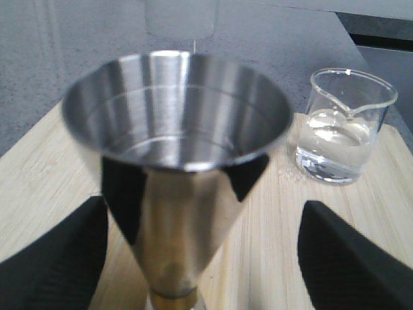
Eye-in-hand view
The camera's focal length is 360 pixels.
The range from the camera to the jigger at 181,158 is 0.105 metres.
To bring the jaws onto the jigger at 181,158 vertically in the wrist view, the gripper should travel 0.025 metres up.
